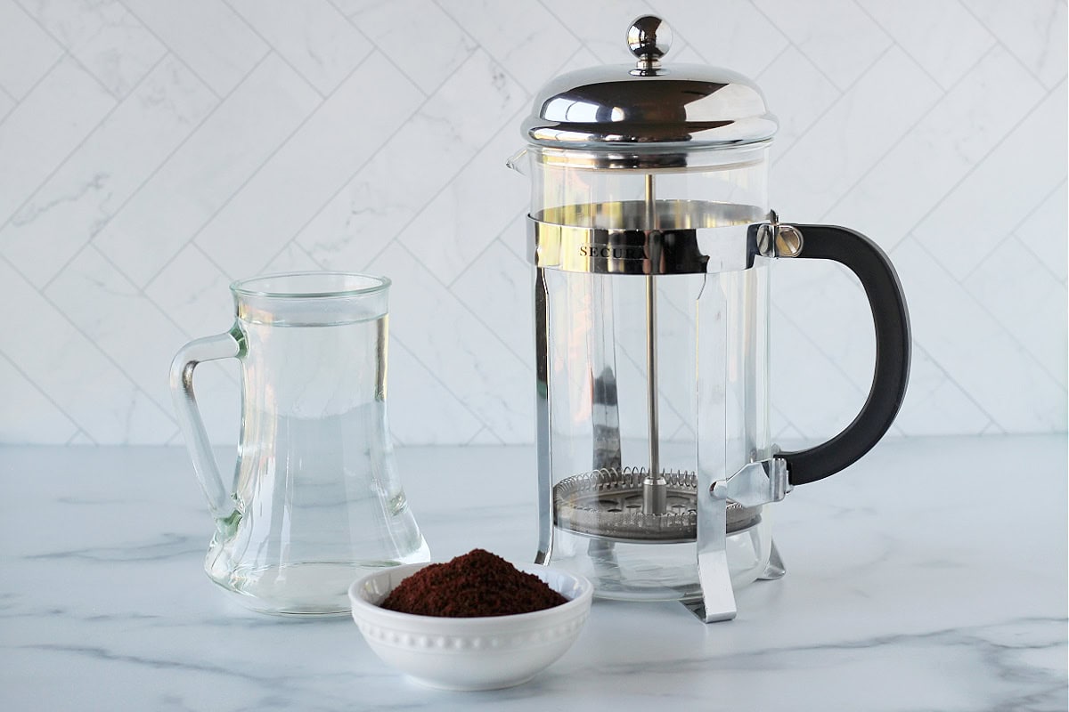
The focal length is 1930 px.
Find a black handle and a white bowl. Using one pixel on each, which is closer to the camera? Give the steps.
Black handle: at (885, 351), depth ~ 78.1 cm
White bowl: at (470, 636), depth ~ 70.3 cm
Comparison: 70.3 < 78.1
Closer to the camera: white bowl
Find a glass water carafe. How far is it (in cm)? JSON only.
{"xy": [303, 445], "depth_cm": 78.7}
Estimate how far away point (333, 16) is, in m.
1.06
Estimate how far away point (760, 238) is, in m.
0.78
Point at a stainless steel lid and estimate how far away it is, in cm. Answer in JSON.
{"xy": [648, 102], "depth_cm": 75.5}
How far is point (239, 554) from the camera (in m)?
0.80
